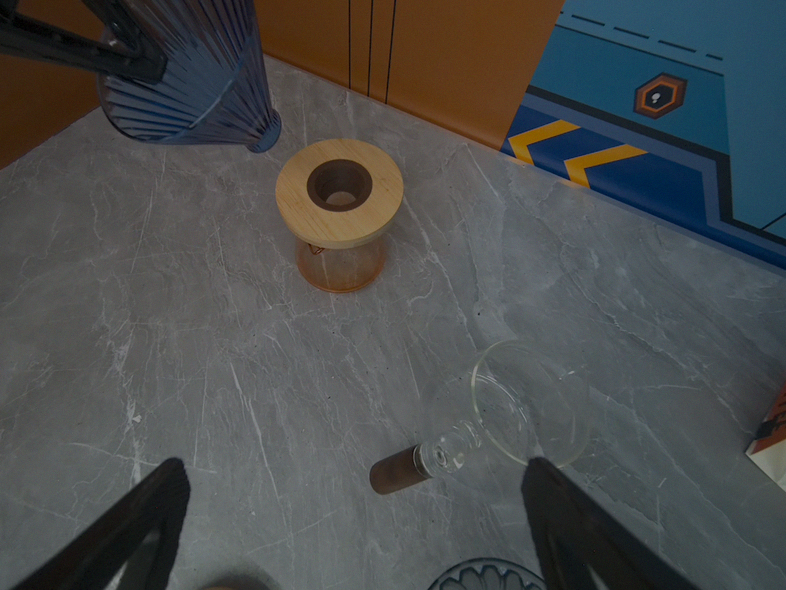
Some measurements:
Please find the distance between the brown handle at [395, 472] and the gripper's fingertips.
About 0.155 m from the brown handle at [395, 472].
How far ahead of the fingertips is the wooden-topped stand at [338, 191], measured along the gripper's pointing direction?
It's 0.273 m.
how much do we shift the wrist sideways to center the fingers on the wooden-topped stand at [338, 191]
That's 0.017 m left.
